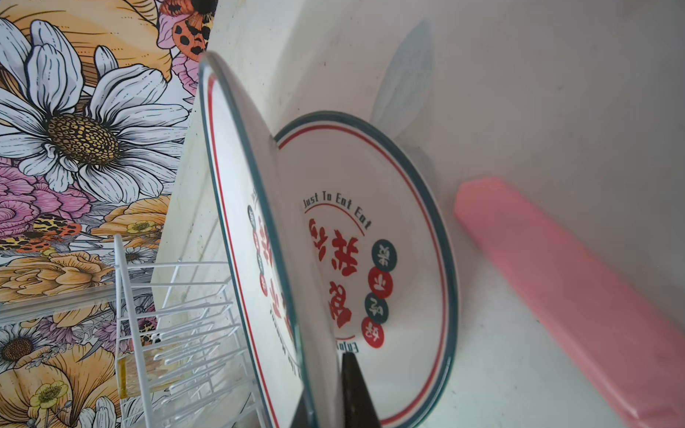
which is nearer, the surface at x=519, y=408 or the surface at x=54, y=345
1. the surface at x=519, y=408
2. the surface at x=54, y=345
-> 1
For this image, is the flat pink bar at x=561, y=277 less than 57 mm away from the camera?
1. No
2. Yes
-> 1
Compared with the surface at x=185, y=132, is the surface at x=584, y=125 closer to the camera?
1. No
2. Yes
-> 2
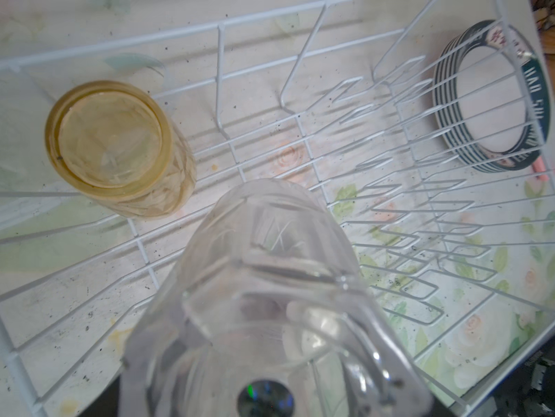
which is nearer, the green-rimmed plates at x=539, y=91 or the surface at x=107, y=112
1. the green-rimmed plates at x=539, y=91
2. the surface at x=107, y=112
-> 2
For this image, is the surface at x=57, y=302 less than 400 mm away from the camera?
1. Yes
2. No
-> 1
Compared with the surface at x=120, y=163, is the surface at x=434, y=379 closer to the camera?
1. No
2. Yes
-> 1
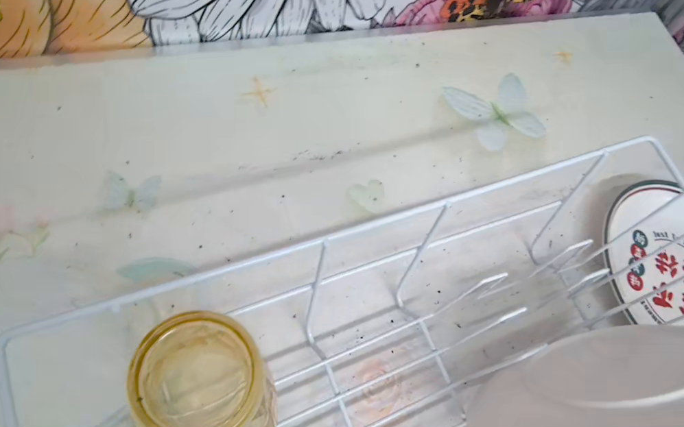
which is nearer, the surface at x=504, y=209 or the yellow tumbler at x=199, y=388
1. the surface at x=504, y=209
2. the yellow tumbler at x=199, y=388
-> 2
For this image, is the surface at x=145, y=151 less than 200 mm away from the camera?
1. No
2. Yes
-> 1
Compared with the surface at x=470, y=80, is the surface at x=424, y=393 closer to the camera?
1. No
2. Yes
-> 2
